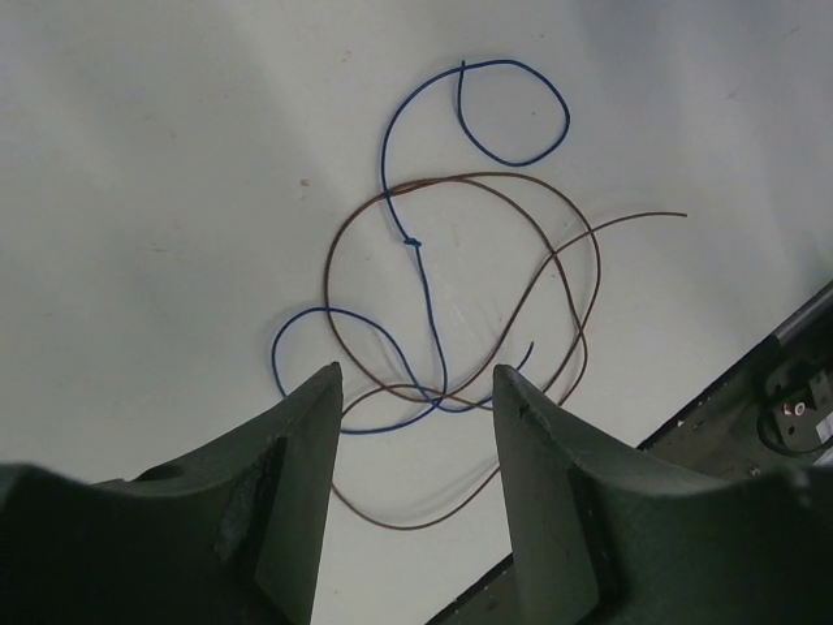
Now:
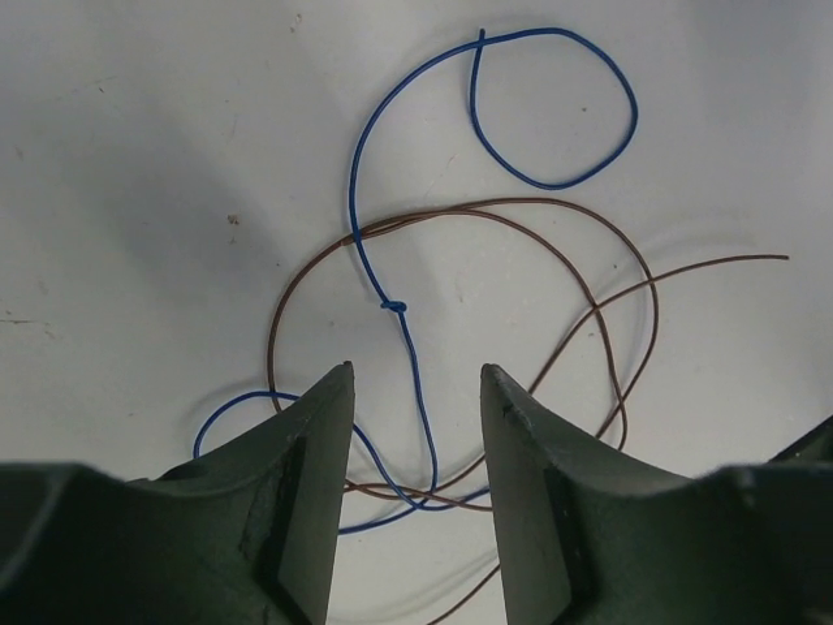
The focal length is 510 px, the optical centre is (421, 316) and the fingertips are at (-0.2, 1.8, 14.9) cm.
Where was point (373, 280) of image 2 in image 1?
[399, 226]
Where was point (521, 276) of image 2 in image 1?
[499, 229]
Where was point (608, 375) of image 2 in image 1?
[569, 309]
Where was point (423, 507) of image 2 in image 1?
[441, 407]
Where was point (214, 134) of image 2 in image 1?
[293, 125]
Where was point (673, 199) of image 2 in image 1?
[601, 175]
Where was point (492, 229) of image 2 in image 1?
[478, 194]
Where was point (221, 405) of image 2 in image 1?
[290, 318]
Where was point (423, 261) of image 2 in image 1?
[431, 215]
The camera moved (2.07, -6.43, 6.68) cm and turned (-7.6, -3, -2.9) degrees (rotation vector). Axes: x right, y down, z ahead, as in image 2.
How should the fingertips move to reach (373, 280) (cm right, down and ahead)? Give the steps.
Match in image 1: (399, 226)
Lens distortion: small
Without the rotation = (399, 226) rotated by (7.6, 3, 2.9) degrees = (432, 154)
Shift in y = 154 − 280 = -126 px
Pixels from centre = 154 − 316 = -162 px
Depth = (focal length × move down − pixels from centre × move ahead) ÷ shift = (510 × (-6.43) − (-162) × 6.68) ÷ (-126) = (-3279.3 − (-1082.16)) ÷ (-126) = -2197.14 ÷ (-126) = 17.4 cm
Right of the camera = (x − centre x) × depth ÷ focal length = (373 − 421) × 17.4 ÷ 510 = -1.6 cm
Down from the camera = (y − centre y) × depth ÷ focal length = (280 − 316) × 17.4 ÷ 510 = -1.2 cm
From the fingertips = (right, down, depth) − fingertips = (-1.6, -1.2, 17.4) − (-0.2, 1.8, 14.9) = (-1.4, -3.0, 2.5) cm
If I closed now, would that point be between the fingertips? no
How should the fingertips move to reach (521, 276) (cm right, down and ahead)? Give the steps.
Match in image 1: (499, 229)
Lens distortion: small
Without the rotation = (499, 229) rotated by (7.6, 3, 2.9) degrees = (536, 161)
Shift in y = 161 − 276 = -115 px
Pixels from centre = 161 − 316 = -155 px
Depth = (focal length × move down − pixels from centre × move ahead) ÷ shift = (510 × (-6.43) − (-155) × 6.68) ÷ (-115) = (-3279.3 − (-1035.4)) ÷ (-115) = -2243.9 ÷ (-115) = 19.5 cm
Right of the camera = (x − centre x) × depth ÷ focal length = (521 − 421) × 19.5 ÷ 510 = 3.8 cm
Down from the camera = (y − centre y) × depth ÷ focal length = (276 − 316) × 19.5 ÷ 510 = -1.5 cm
From the fingertips = (right, down, depth) − fingertips = (3.8, -1.5, 19.5) − (-0.2, 1.8, 14.9) = (4.0, -3.3, 4.6) cm
If I closed now, would that point be between the fingertips? no
